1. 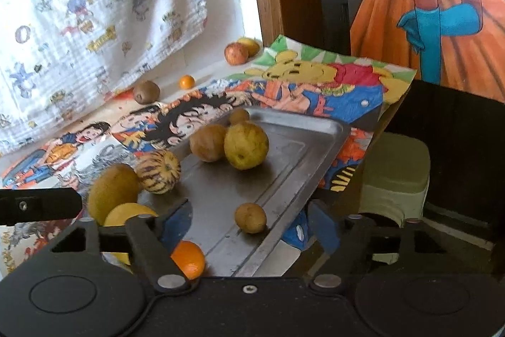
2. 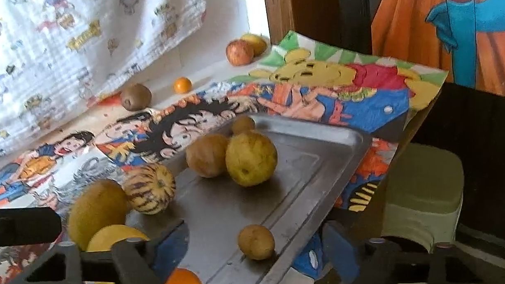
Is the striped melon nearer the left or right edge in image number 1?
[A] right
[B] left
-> B
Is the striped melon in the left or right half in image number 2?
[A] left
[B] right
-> A
